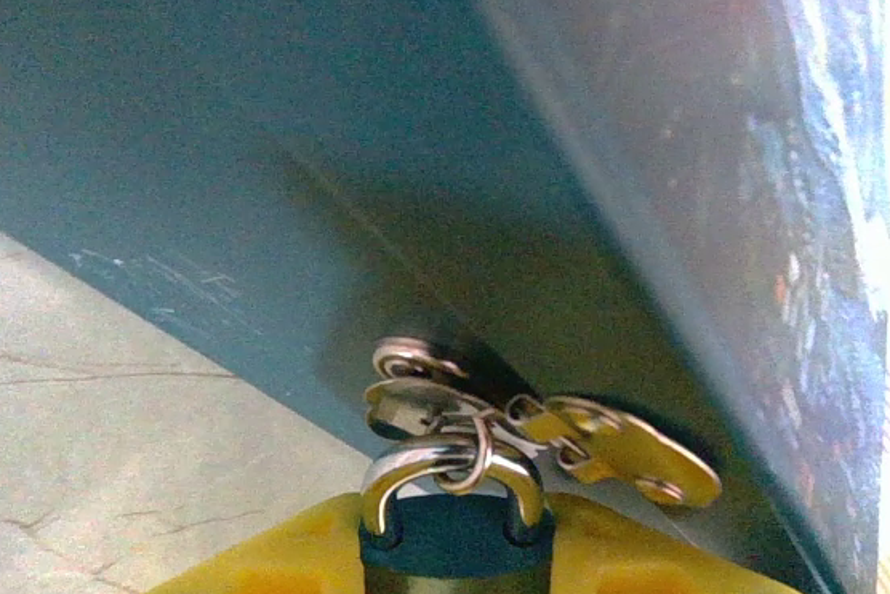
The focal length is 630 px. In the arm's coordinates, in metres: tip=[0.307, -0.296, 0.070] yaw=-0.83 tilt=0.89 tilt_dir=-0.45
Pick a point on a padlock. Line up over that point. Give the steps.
Padlock: at (455, 562)
Where the gripper would land: (271, 451)
Error right in the image ≈ -0.012 m (measured in the arm's xy plane; from this camera angle, the point appears right of the landing spot)
Error up in the image ≈ 0.005 m (measured in the arm's xy plane; from this camera angle, the point appears below the landing spot)
Image right, in the arm's axes = (cos(yaw), sin(yaw)) = (cos(-0.83), sin(-0.83)) = (0.675, -0.738)
Image up, in the arm's axes = (-sin(yaw), cos(yaw)) = (0.738, 0.675)
Move = error right * image right + error up * image up = -0.012 * (0.675, -0.738) + 0.005 * (0.738, 0.675) = (-0.004, 0.012) m
New position = tip + move = (0.307, -0.296) + (-0.004, 0.012) = (0.303, -0.284) m
Length of the move = sqrt((-0.004)^2 + 0.012^2) = 0.013 m
Lined up before moving (within 0.02 m)? 0.013 < 0.02, so yes
